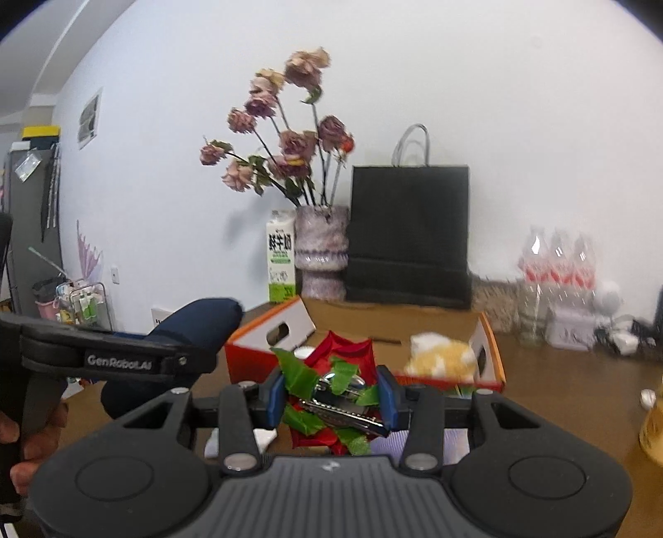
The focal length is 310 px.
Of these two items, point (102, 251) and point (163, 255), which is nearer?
point (163, 255)

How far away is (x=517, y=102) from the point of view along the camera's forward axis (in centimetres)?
49.8

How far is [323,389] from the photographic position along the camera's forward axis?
126mm

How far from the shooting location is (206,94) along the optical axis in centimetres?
84.6

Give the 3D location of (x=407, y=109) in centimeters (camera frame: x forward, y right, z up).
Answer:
(61.5, 18.0, 45.1)

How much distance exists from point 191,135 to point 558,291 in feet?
3.96

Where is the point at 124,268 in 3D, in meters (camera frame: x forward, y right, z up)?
(1.302, -1.051, 0.155)

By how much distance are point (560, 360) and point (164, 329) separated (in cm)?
57.9

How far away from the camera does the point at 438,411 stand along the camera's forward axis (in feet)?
0.26

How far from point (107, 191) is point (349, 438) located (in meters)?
1.79

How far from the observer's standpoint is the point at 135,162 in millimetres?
1096

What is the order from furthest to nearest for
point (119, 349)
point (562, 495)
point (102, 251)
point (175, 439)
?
point (102, 251), point (119, 349), point (175, 439), point (562, 495)

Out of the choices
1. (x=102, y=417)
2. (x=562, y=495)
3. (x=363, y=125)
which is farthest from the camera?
(x=363, y=125)

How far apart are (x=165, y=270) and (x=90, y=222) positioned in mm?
926

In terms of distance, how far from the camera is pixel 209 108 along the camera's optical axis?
33.69 inches

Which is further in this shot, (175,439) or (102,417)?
(102,417)

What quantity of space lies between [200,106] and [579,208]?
3.899ft

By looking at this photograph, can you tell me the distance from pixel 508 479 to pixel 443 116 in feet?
2.44

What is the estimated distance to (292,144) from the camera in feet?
1.76

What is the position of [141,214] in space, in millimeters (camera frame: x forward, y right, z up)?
(1142, -848, 376)

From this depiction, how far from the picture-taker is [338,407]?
0.12 m

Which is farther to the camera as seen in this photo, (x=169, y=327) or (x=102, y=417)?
(x=102, y=417)

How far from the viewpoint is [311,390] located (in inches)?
4.86
